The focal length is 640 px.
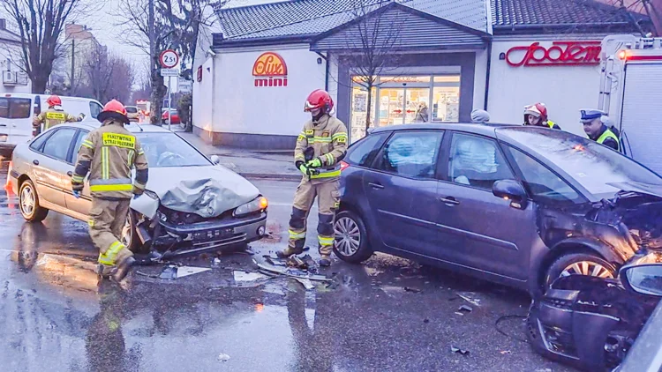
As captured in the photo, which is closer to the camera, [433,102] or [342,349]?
[342,349]

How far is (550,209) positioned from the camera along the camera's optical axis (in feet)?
16.6

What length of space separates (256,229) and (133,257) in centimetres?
140

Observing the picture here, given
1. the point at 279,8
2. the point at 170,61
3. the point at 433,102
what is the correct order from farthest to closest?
the point at 279,8 → the point at 433,102 → the point at 170,61

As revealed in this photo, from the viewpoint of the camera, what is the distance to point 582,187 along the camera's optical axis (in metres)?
5.04

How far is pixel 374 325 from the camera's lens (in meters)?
5.04

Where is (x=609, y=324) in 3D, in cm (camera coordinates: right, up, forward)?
(162, -81, 374)

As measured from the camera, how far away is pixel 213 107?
957 inches

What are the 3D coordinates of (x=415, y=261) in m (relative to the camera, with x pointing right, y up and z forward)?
(0.85, -0.76, 6.48)

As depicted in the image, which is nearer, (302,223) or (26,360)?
(26,360)

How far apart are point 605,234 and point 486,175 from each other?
1289mm

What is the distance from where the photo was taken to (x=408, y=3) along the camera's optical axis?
21531mm

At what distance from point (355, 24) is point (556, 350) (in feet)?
52.0

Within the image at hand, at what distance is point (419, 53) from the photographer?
64.0 ft

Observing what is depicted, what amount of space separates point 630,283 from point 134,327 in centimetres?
348

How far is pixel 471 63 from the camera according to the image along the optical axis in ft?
62.6

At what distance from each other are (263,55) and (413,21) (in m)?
5.89

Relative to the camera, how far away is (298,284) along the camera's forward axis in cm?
613

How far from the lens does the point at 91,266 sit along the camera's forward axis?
660cm

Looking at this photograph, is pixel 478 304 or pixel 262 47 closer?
pixel 478 304

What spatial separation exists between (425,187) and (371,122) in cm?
1518

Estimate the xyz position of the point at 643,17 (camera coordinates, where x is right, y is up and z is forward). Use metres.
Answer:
(8.65, 4.67, 17.78)

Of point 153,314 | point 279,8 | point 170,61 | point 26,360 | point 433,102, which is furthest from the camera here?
point 279,8
